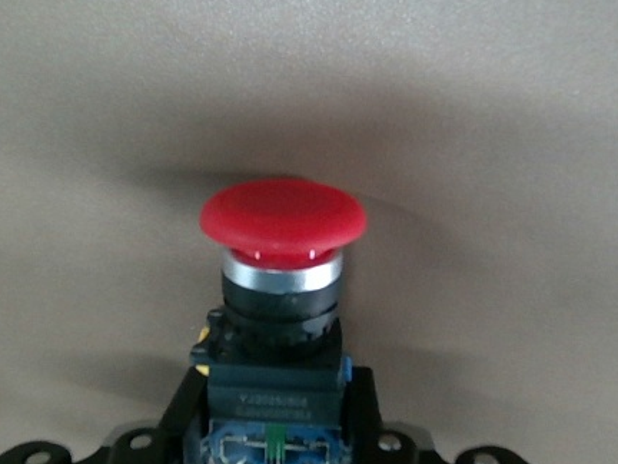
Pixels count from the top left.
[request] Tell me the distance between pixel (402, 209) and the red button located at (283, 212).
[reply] ~3.6cm
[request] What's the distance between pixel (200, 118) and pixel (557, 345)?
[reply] ~11.7cm
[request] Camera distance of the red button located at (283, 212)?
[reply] ~12.8cm
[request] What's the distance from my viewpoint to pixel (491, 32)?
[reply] ~13.2cm
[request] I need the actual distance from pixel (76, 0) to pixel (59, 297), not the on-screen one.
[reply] ~8.1cm
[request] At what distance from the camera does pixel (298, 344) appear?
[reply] ~13.3cm
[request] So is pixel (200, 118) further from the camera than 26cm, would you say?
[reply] nope
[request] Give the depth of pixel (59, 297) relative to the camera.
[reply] ~16.1cm
